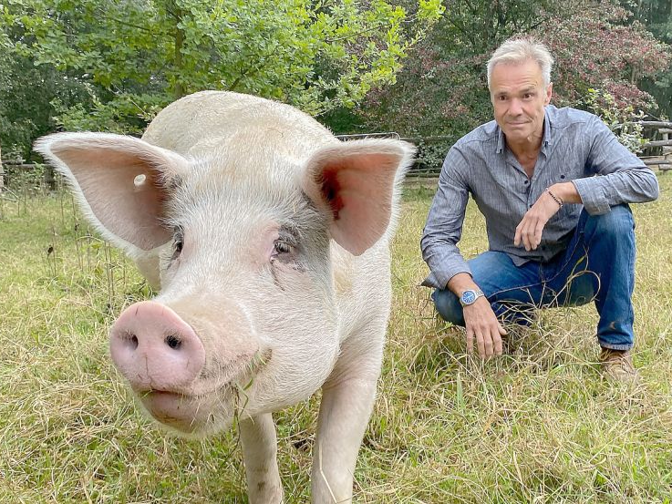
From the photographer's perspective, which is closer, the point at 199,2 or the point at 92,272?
the point at 92,272

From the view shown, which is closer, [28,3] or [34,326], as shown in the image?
[34,326]

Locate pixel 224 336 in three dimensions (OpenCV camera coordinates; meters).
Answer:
(-0.24, 0.18, 1.44)

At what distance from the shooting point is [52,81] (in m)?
21.7

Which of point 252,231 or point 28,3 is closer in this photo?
point 252,231

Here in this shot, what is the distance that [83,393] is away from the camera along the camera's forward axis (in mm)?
2844

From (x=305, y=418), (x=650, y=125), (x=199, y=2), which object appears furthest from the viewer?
(x=650, y=125)

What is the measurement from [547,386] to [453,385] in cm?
41

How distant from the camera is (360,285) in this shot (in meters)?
2.28

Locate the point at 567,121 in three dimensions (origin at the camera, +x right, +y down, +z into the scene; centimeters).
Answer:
(110, -62, 321)

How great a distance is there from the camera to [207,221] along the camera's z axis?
70.6 inches

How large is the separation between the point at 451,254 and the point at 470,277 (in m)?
0.15

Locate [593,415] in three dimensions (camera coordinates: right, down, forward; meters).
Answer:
(0.93, 0.59, 2.46)

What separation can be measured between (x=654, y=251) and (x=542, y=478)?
3.75 metres

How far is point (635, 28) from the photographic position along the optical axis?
1421cm

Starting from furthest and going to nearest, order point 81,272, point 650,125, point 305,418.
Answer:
point 650,125, point 81,272, point 305,418

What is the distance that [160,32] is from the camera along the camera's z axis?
20.7ft

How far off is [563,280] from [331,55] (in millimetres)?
4093

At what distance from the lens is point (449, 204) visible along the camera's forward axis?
326 cm

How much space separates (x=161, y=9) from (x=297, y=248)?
198 inches

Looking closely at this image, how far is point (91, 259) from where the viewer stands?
5.52 meters

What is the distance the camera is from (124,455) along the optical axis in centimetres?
248

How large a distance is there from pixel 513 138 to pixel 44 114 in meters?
22.2
